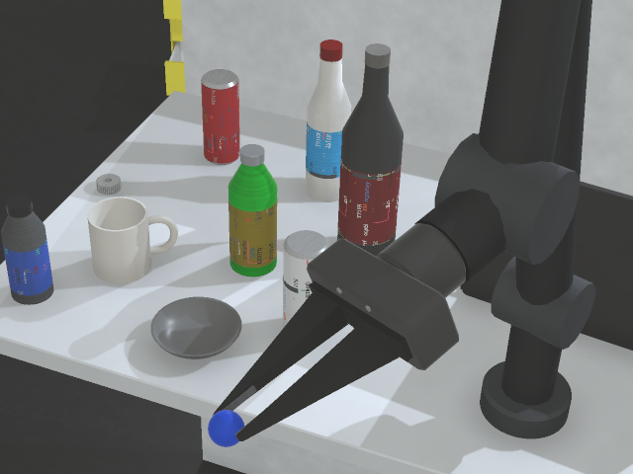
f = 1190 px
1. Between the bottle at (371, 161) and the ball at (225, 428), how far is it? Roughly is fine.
roughly 0.7 m
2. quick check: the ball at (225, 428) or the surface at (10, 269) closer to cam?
It's the ball at (225, 428).
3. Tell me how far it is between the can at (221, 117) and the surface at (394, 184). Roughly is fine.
Just about 0.3 m.
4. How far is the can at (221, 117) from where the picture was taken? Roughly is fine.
1.7 m, roughly.
